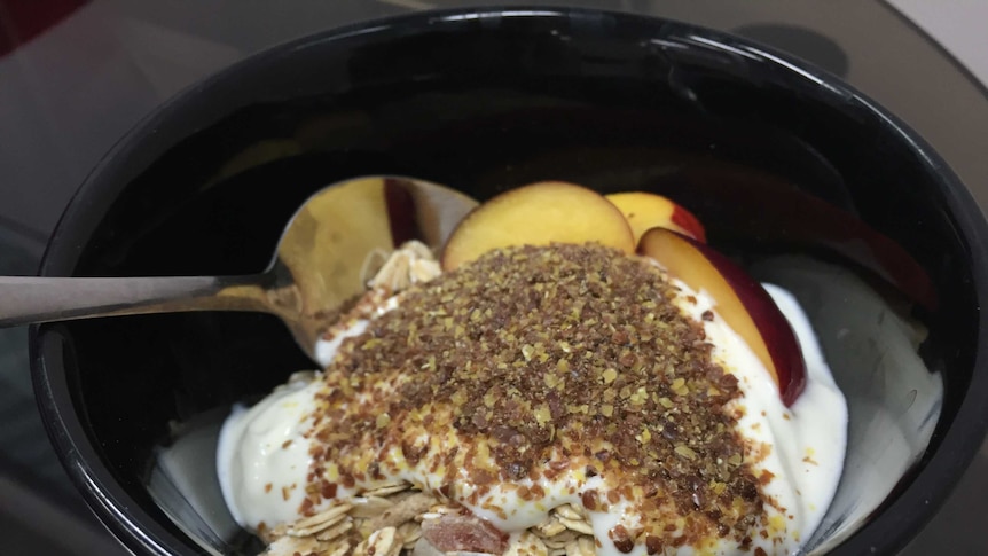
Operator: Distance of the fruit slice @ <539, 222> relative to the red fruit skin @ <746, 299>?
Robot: Around 5.2cm, point to point.
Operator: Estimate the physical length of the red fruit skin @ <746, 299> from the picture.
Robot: Around 4.3cm, longest side.
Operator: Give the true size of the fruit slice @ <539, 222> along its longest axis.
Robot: Approximately 3.9cm.
